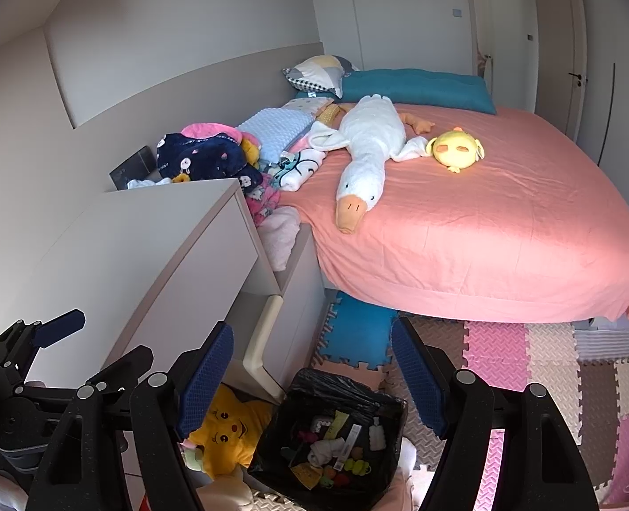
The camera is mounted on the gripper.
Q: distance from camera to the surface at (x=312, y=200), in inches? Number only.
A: 32.8
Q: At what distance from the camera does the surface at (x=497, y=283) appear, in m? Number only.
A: 0.732
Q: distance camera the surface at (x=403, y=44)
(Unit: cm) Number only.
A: 196.4
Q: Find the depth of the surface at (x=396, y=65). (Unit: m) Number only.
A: 2.154
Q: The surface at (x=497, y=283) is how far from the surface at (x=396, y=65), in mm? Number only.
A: 2464
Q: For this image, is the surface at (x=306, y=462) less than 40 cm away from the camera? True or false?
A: false
